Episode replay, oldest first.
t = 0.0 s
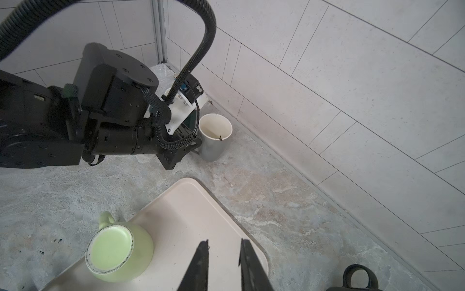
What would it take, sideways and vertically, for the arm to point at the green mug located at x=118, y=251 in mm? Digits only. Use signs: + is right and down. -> [-143, 120]
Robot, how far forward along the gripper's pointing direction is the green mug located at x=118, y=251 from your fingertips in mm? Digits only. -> 85
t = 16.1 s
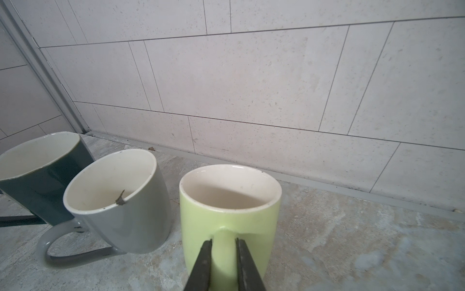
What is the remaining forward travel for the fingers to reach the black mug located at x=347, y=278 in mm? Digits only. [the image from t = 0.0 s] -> 136
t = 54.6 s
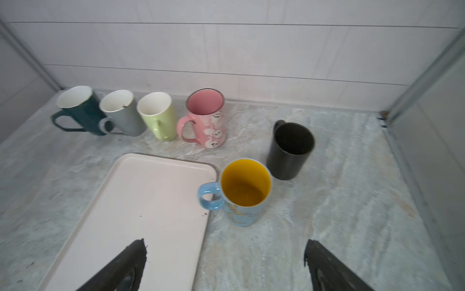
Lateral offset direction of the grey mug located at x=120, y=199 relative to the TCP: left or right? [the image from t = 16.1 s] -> left
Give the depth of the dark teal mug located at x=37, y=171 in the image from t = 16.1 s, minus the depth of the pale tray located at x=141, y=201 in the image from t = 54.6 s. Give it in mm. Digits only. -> -213
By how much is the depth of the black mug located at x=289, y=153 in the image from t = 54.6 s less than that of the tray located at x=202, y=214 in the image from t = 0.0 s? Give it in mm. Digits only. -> 65
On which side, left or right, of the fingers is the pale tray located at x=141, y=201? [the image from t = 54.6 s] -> left
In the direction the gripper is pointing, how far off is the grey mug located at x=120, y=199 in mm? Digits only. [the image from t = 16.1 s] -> 44
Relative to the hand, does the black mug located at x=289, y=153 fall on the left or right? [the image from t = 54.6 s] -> right
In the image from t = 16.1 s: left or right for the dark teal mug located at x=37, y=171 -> left
